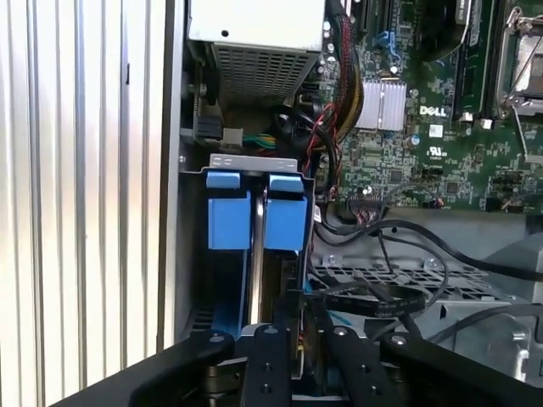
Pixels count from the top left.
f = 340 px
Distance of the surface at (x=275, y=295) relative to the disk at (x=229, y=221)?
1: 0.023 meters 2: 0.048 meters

2: 0.048 meters

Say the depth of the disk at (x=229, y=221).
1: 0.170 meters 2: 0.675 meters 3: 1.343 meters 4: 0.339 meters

1: 0.170 meters

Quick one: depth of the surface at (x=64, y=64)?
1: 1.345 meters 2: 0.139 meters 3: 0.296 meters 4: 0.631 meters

3: 0.296 meters

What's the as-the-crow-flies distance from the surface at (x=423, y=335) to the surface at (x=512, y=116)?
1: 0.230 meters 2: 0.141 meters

1: 0.230 meters

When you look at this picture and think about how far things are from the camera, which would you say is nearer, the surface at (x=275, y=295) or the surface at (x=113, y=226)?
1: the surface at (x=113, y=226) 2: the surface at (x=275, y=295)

2: the surface at (x=275, y=295)

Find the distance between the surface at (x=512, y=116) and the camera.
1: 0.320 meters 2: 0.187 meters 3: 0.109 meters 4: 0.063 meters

1: 0.320 meters

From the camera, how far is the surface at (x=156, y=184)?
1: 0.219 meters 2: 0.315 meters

2: 0.315 meters

